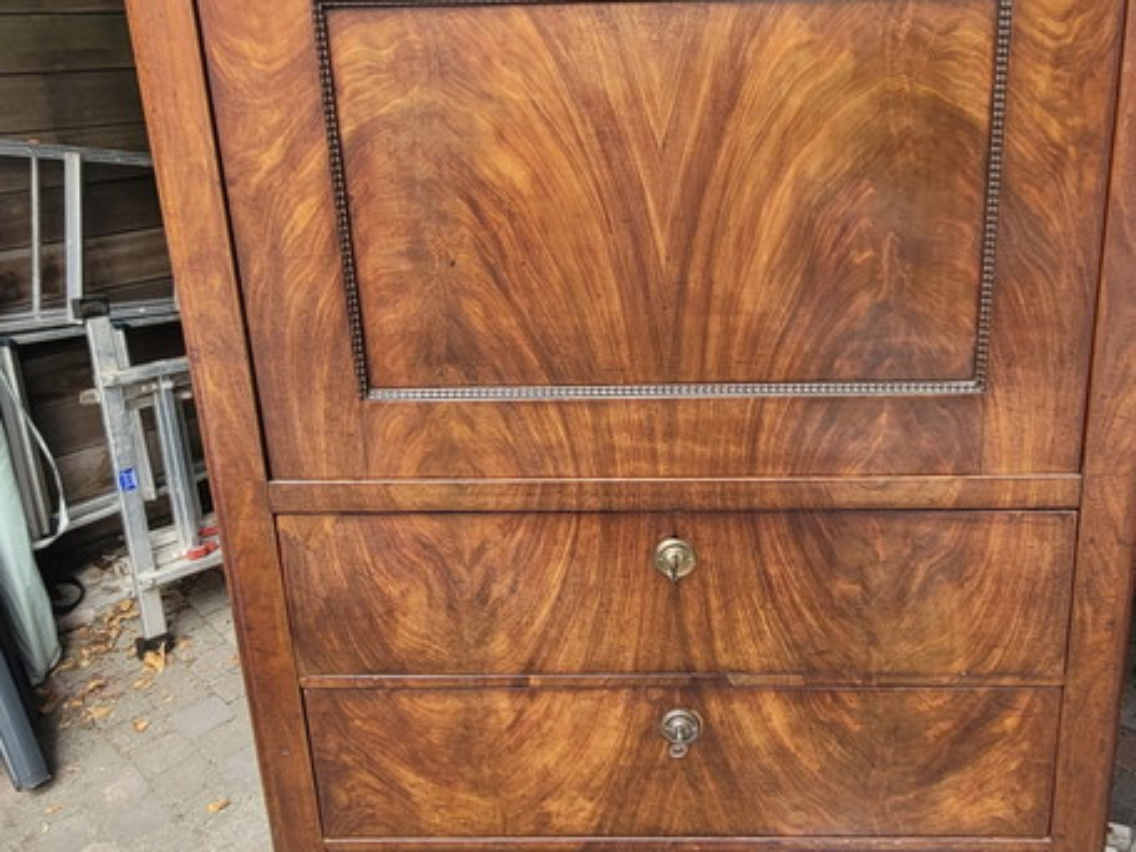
> I'd like the distance from the camera to the drawer at x=691, y=616.
A: 1.32 meters
B: 0.62 meters
A
> Which has the lower depth value, the spot at pixel x=215, y=21 or the spot at pixel x=743, y=788?
A: the spot at pixel x=743, y=788
B: the spot at pixel x=215, y=21
B
> If I'm looking through this camera, how far away is the recessed wood panel at x=671, y=165?
A: 1.97 meters
B: 1.17 meters
C: 3.31 meters
B
> So how far away from us is the spot at pixel x=501, y=636 in this picture?
A: 6.13 meters
B: 13.18 meters
C: 1.33 meters
D: 2.86 meters
C
> Would you say the spot at pixel x=995, y=292 lies more than 2 meters from where the camera is?
A: Yes
B: No
B
> Distance, the drawer at x=691, y=616 to the recessed wood panel at x=671, y=165?
A: 0.13 meters
B: 0.49 meters
C: 0.25 meters
D: 0.06 meters
B
> How far is it from the spot at pixel x=501, y=636 over to the spot at pixel x=215, y=21?
A: 0.70 meters
B: 1.35 meters
A
